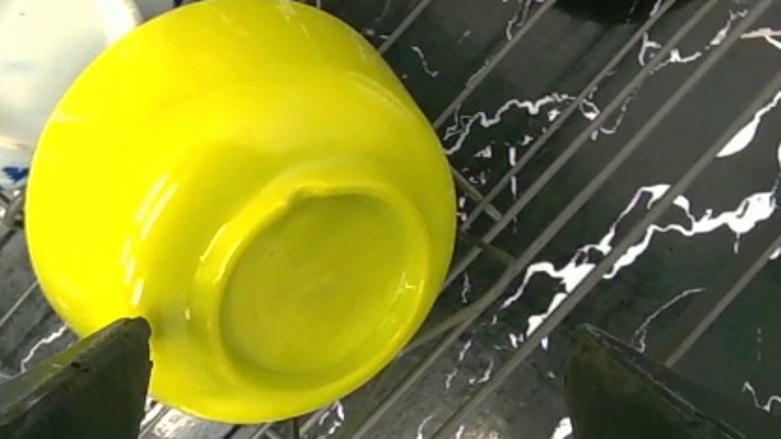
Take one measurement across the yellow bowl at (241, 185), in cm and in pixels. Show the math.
True size ≈ 10.0 cm
Edge pixels: (82, 73), (408, 339)
Size in pixels = √((408 − 82)² + (339 − 73)²) = 421 px
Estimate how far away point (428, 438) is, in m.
0.286
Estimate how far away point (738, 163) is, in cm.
28.1
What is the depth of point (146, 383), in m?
0.149
